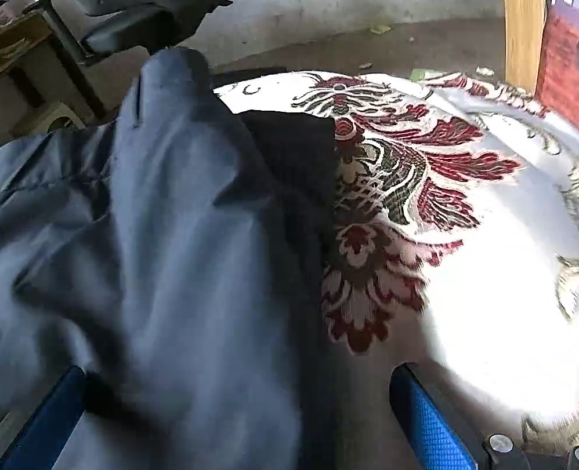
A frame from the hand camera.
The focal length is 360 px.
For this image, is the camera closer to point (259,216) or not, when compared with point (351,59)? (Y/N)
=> Y.
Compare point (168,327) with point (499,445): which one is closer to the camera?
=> point (499,445)
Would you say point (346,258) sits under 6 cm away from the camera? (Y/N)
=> N.
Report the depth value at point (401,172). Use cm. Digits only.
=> 15.2
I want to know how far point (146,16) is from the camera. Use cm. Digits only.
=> 69.4
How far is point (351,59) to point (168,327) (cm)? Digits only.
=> 146.8
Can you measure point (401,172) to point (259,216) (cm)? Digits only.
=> 8.0
